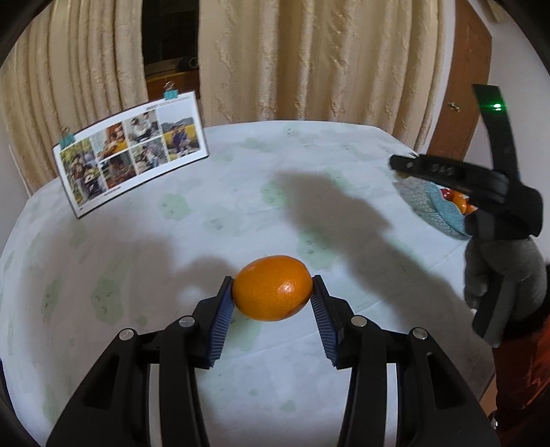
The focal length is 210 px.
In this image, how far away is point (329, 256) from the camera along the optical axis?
0.237 metres

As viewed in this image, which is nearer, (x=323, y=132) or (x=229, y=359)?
(x=229, y=359)

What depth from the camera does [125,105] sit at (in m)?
0.433

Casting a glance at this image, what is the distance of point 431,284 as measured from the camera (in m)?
0.207

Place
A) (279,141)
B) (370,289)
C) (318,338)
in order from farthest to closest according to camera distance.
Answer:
1. (279,141)
2. (370,289)
3. (318,338)

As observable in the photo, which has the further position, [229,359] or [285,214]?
[285,214]

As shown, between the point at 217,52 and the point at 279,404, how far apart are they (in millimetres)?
799

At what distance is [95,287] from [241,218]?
0.213m

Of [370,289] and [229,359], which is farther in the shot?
[370,289]

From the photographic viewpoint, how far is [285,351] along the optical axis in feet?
0.531

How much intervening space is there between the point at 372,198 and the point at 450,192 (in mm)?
210

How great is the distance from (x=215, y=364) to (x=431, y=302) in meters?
0.245

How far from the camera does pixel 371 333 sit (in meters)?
0.064

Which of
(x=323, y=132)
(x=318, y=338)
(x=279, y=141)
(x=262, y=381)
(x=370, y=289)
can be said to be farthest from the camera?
(x=323, y=132)

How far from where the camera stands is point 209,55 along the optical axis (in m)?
0.462

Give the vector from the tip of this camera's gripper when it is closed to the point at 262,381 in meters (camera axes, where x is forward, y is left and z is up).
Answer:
(0.011, 0.008, -0.093)

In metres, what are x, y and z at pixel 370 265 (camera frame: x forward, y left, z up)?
(0.230, -0.115, -0.046)

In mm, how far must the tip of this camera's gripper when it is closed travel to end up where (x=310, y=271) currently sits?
102

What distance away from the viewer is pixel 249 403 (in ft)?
0.414

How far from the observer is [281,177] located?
1.142ft

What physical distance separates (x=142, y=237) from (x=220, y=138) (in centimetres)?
30.0

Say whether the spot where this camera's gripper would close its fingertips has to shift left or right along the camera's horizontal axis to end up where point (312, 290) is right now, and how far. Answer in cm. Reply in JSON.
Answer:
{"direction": "right", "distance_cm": 2.2}

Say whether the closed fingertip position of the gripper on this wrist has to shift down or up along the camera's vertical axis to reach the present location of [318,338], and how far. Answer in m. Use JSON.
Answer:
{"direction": "down", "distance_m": 0.067}

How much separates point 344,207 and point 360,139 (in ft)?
1.091

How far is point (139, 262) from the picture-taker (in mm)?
215

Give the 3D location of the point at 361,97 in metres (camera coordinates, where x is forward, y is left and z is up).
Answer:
(0.756, -0.395, 0.574)

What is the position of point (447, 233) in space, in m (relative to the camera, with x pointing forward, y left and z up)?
(0.274, -0.303, -0.013)
